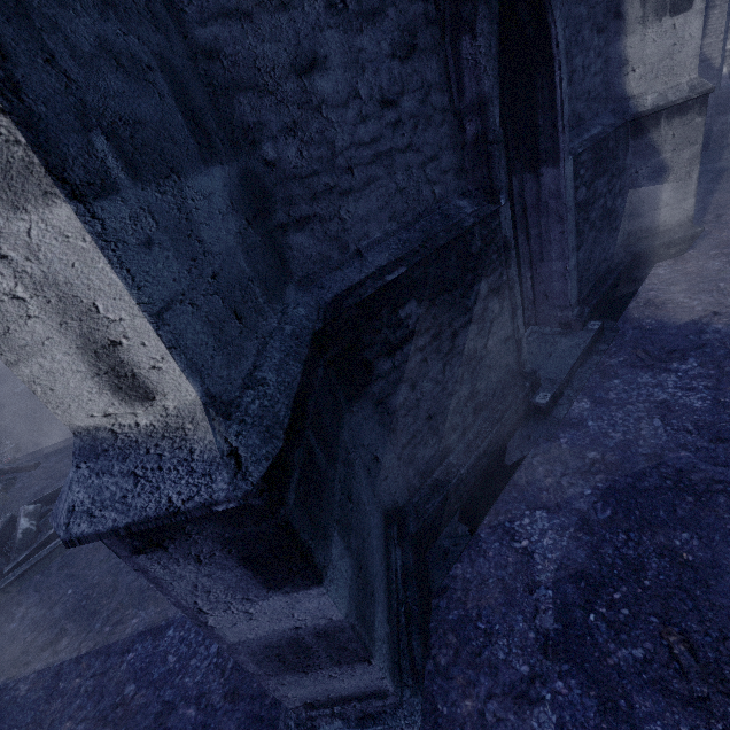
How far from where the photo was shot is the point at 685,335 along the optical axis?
464 centimetres

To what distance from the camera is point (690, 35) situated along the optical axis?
16.5ft

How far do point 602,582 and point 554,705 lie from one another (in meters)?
0.89

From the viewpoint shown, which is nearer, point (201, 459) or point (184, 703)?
point (201, 459)

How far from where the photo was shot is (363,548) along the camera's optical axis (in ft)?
7.12

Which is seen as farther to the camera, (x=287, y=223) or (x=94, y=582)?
(x=94, y=582)

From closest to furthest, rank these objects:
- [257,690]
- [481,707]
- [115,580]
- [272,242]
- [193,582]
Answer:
[193,582] < [272,242] < [481,707] < [257,690] < [115,580]

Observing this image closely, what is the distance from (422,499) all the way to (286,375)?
219cm

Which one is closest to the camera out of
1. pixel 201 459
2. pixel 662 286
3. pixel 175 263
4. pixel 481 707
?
pixel 201 459

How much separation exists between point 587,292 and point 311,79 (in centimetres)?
474

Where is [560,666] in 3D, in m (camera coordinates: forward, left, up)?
(2.43, -1.29, -1.99)

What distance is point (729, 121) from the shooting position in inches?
409

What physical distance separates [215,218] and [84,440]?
0.99 meters

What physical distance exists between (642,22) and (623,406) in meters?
5.17

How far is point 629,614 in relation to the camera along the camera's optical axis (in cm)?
254

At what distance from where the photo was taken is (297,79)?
2124mm

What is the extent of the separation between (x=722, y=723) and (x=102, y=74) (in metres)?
4.08

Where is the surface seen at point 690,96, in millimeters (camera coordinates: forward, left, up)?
(5213, -4601, 3790)

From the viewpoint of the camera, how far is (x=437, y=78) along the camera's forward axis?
9.51ft

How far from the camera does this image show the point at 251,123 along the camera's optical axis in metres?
1.99

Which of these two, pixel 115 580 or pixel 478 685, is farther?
pixel 115 580

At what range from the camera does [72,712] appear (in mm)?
3151

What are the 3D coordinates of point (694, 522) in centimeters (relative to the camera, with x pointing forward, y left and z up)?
(288, -258, -123)
